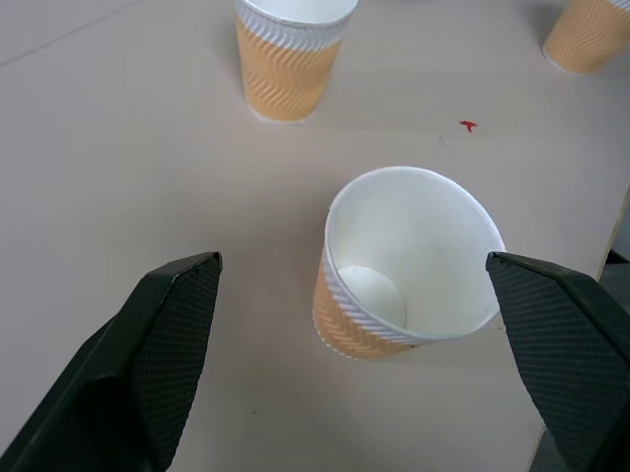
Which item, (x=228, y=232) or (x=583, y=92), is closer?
(x=228, y=232)

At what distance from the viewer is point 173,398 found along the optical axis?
73 mm

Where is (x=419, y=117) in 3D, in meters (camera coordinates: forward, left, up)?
(0.305, -0.080, 0.091)

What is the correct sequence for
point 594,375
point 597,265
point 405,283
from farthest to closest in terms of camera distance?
point 597,265 → point 405,283 → point 594,375

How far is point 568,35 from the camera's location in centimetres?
34.5

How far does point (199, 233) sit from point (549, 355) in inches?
7.64

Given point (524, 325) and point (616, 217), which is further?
point (616, 217)

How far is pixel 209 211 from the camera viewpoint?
9.51 inches

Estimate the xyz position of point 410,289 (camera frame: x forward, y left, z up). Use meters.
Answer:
(0.210, -0.050, -0.028)

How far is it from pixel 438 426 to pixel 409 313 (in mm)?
59

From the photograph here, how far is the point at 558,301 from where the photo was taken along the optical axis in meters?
0.076

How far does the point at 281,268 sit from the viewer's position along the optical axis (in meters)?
0.231

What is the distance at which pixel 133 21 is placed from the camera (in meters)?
0.311

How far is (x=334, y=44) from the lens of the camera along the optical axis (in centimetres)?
22.4

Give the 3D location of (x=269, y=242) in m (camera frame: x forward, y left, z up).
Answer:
(0.238, 0.027, -0.004)

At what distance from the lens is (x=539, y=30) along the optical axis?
397 mm

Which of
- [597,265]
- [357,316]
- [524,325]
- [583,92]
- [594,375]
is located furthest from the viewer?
[583,92]

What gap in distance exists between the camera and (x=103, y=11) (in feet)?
1.026

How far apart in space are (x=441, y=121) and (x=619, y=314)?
26.4 centimetres

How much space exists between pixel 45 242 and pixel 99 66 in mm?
144

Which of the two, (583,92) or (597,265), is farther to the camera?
(583,92)

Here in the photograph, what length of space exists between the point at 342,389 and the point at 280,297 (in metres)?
0.059

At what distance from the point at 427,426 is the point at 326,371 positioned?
5.8 centimetres
